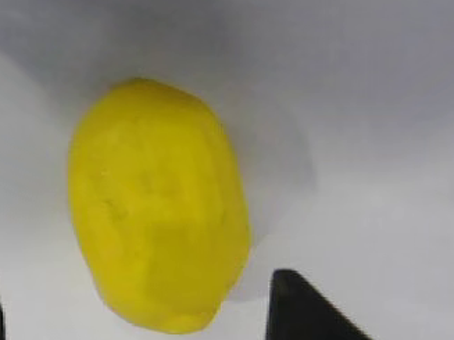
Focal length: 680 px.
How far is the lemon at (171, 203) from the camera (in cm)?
17.8
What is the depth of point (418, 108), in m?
0.212
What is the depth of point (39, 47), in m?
0.203
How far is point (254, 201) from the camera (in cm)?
21.3
